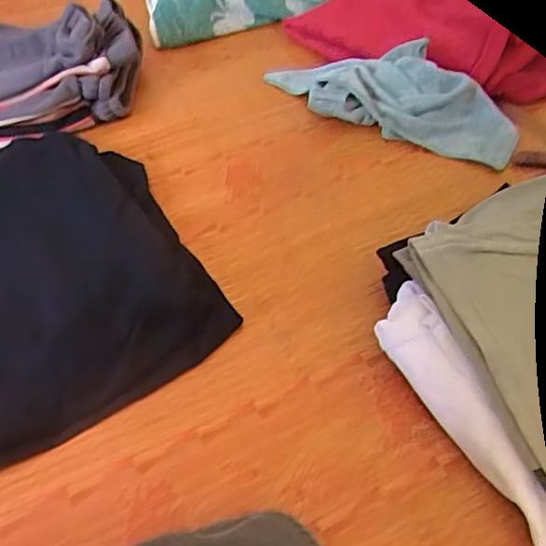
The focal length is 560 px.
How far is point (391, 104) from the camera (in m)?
0.619
